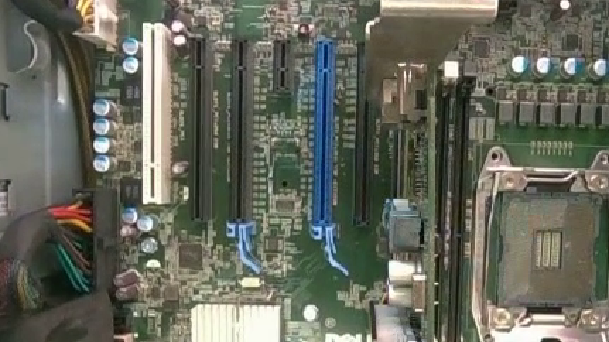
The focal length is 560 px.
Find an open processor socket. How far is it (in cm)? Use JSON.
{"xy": [547, 250], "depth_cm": 28.5}
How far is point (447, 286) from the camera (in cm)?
28.4
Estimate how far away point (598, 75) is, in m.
0.274
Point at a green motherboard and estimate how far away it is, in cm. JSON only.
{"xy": [272, 270], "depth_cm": 28.3}
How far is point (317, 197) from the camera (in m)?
0.272
